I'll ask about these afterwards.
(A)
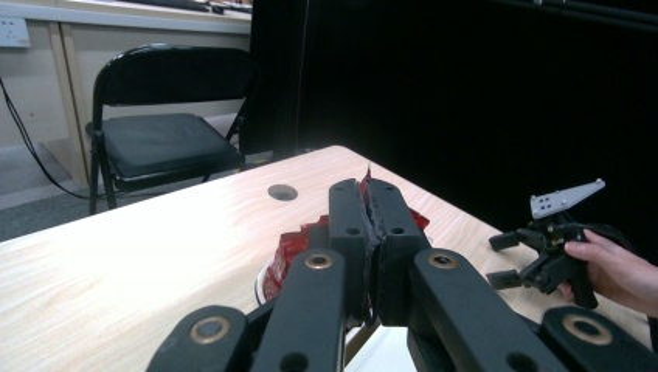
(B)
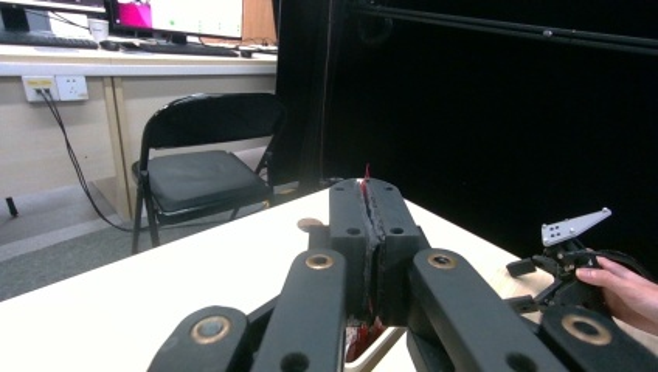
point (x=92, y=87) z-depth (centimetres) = 125
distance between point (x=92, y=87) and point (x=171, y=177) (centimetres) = 49
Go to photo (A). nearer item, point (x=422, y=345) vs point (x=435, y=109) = point (x=422, y=345)
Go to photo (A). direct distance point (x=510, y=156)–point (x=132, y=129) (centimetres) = 127
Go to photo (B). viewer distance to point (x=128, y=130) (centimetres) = 140
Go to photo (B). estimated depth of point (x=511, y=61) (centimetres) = 112
